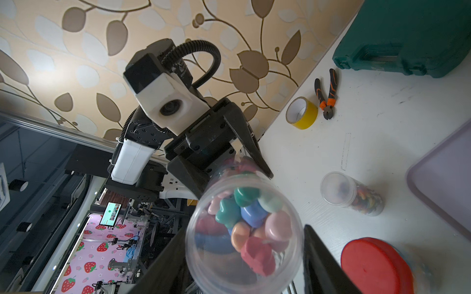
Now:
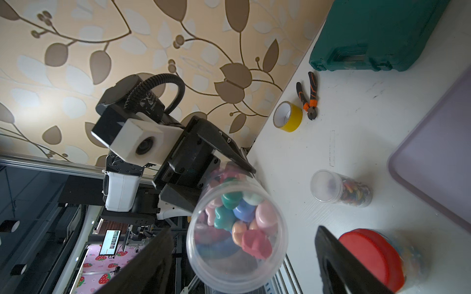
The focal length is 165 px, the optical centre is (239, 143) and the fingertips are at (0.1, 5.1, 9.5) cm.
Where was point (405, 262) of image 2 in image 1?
[416, 279]
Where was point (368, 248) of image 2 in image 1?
[379, 258]
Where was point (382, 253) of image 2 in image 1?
[393, 266]
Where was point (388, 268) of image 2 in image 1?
[399, 283]
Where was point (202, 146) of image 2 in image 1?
[224, 130]
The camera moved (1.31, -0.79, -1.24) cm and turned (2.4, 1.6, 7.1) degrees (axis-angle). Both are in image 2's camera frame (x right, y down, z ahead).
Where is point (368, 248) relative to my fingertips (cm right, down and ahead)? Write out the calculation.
Same point in image 1: (379, 258)
Lens distortion: small, but non-square pixels can throw off triangulation
Depth by eye ≈ 21.2 cm
Right of the camera ≈ 16.6 cm
Down from the camera ≈ 12.6 cm
From the fingertips = (right, down, depth) - fingertips = (16.6, 12.6, 21.2) - (0.1, 5.1, 9.5) = (16.5, 7.5, 11.7) cm
If I closed now, would that point be between the fingertips? no
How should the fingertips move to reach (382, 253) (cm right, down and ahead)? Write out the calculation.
Same point in image 1: (393, 266)
Lens distortion: small
Without the rotation = (393, 266) rotated by (-2.4, -1.6, -7.1) degrees = (403, 253)
Shift in x = 403 - 382 = 21 px
Pixels from centre = 403 - 239 = 164 px
Depth = (focal length · move right - pixels from centre · move ahead) / shift = (165 · 1.31 - 164 · (-1.24)) / 21 = (216.15 - (-203.36)) / 21 = 419.51 / 21 = 20.0 cm
Right of the camera ≈ 17.3 cm
Down from the camera ≈ 12.4 cm
From the fingertips = (right, down, depth) - fingertips = (17.3, 12.4, 20.0) - (0.1, 5.1, 9.5) = (17.2, 7.3, 10.5) cm
If I closed now, would that point be between the fingertips? no
